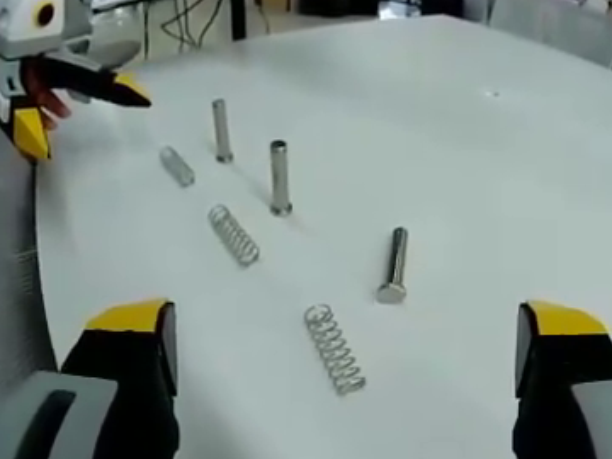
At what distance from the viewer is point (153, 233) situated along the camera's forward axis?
260 millimetres

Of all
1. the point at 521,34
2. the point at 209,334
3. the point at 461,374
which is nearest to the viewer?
the point at 461,374

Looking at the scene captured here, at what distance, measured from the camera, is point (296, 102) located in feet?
1.427

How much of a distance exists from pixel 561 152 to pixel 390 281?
0.303 meters

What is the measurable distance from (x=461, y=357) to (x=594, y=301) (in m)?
0.116

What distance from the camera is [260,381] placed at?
17.9 centimetres

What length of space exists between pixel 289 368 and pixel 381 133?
0.276 metres

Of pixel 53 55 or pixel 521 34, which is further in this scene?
pixel 521 34

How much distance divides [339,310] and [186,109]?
13.20 inches

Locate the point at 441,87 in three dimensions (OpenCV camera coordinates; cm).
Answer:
(20.4, -20.8, 48.4)

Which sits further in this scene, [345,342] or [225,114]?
[225,114]

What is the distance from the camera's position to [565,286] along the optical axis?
0.208 metres

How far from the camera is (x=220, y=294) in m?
0.221

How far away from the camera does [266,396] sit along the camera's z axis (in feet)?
0.566

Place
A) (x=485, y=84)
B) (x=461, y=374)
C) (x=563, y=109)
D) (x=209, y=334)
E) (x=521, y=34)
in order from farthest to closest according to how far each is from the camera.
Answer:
(x=521, y=34), (x=485, y=84), (x=563, y=109), (x=209, y=334), (x=461, y=374)

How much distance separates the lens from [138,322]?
0.263ft

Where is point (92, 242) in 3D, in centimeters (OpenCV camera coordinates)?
(-16.7, 1.8, 24.9)

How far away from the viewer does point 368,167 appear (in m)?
0.324

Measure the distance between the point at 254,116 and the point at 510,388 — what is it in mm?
371

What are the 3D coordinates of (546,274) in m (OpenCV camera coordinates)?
(0.170, 0.041, 0.219)

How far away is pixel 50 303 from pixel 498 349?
28.8cm

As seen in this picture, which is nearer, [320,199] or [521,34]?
[320,199]

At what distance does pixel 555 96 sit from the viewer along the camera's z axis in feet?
1.586
